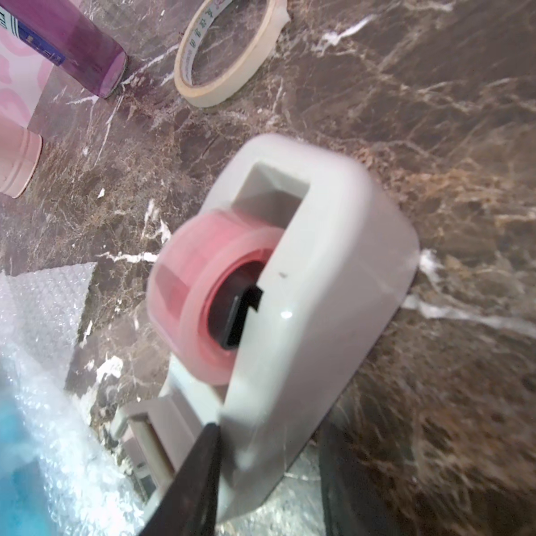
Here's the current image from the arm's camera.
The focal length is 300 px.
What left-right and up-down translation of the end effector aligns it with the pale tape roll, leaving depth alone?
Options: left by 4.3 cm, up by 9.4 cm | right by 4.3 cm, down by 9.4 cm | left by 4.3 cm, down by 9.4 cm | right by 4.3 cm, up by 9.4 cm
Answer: left by 4.3 cm, up by 9.4 cm
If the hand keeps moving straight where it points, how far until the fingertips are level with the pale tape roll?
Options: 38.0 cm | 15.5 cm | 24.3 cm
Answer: 15.5 cm
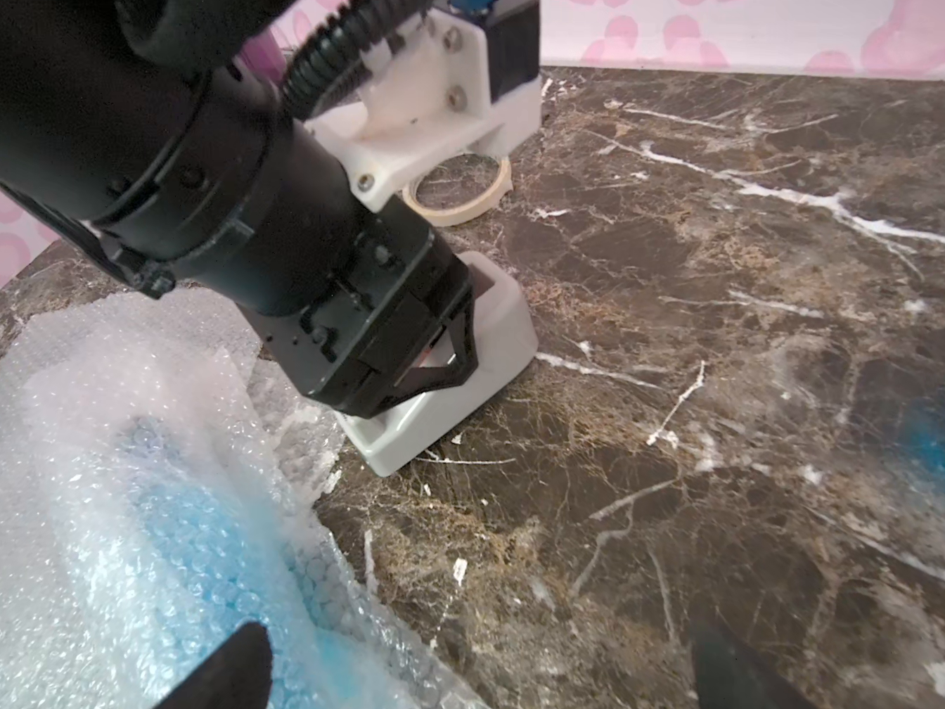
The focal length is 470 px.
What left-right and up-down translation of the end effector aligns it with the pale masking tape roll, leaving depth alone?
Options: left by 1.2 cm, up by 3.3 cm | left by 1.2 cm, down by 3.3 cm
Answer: left by 1.2 cm, up by 3.3 cm
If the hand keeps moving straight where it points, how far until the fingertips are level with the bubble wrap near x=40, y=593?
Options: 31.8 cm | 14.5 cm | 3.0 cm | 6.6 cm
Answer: 14.5 cm
